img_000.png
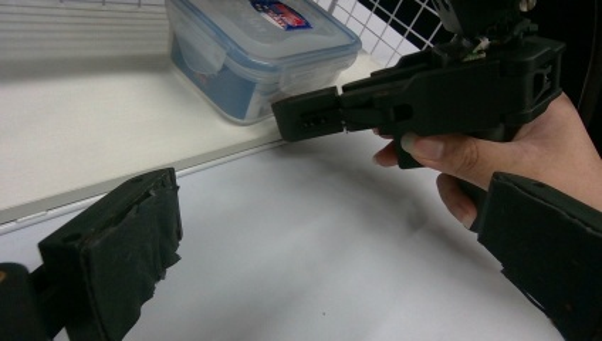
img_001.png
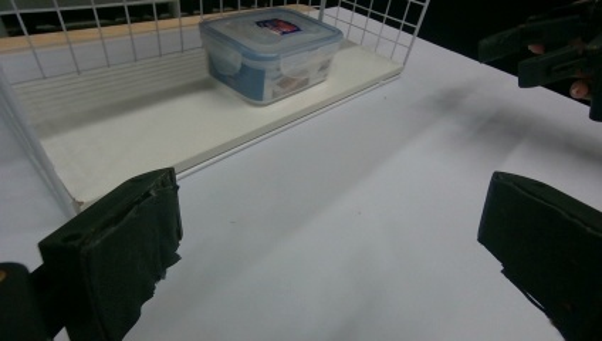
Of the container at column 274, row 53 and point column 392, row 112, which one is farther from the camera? point column 392, row 112
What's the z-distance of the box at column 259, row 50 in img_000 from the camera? 6.8 inches
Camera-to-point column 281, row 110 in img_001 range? 11.2 inches
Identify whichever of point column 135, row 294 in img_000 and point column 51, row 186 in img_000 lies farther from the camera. point column 51, row 186 in img_000
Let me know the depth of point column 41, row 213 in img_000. 5.2 inches
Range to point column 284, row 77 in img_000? 7.4 inches
